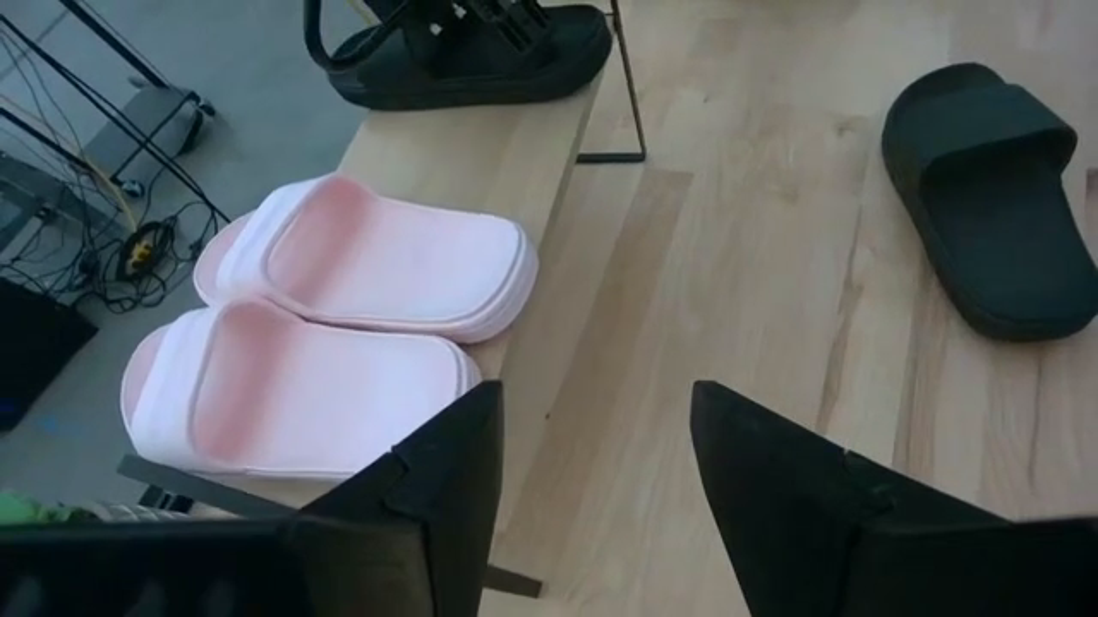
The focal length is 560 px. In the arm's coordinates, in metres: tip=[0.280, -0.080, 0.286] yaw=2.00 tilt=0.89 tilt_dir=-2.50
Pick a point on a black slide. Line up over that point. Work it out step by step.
Black slide: pixel (978, 146)
Spot straight below the gripper: (689, 561)
Offset right in the image ≈ 0.232 m
Offset up in the image ≈ 0.251 m
Image right, in the arm's axes = (cos(yaw), sin(yaw)) = (cos(2.00), sin(2.00)) = (-0.416, 0.909)
Image up, in the arm's axes = (-sin(yaw), cos(yaw)) = (-0.909, -0.416)
Move = offset right × image right + offset up × image up = 0.232 × (-0.416, 0.909) + 0.251 × (-0.909, -0.416) = (-0.325, 0.106) m
New position = tip + move = (0.280, -0.080) + (-0.325, 0.106) = (-0.045, 0.026) m
Distance to move = √((-0.325)² + 0.106²) = 0.342 m
Lined up before moving (within 0.02 m)? 0.342 ≥ 0.02, so no
